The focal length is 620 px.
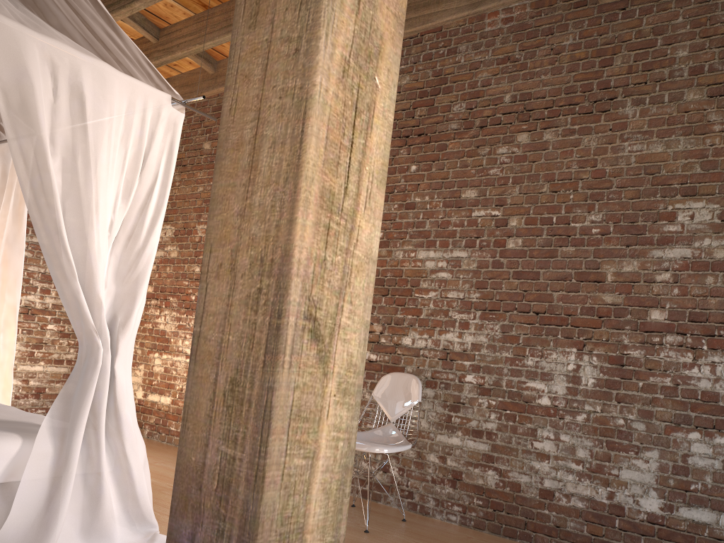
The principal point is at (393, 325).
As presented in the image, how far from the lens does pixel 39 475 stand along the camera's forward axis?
2567 mm

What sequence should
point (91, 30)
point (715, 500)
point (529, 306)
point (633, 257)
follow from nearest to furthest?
point (91, 30)
point (715, 500)
point (633, 257)
point (529, 306)

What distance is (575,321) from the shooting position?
3.58 m

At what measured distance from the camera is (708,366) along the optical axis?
3.17 meters

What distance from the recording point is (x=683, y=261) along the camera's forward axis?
10.8 feet

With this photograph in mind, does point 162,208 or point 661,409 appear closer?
point 162,208

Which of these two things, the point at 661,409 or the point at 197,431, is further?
the point at 661,409

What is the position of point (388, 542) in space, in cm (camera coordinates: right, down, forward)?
(-2, 117, 336)

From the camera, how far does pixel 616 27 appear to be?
3.63 metres

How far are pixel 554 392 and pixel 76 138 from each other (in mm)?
2733

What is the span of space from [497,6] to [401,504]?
3238mm

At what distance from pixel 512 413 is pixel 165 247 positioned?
12.4ft

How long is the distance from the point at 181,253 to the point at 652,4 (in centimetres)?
419

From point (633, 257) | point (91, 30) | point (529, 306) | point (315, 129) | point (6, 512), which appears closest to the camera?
point (315, 129)

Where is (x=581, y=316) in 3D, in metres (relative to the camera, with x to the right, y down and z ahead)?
(1.08, -0.05, 3.57)

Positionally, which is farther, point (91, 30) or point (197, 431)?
point (91, 30)

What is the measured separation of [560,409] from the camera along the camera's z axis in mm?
3578

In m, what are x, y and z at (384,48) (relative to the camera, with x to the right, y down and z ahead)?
(-0.02, -0.64, 1.45)

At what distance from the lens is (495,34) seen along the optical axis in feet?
13.4

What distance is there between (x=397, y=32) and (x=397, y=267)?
2854 millimetres

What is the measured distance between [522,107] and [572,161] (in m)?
0.52

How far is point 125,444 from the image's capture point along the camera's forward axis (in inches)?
110

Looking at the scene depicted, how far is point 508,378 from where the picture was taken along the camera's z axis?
3779 mm
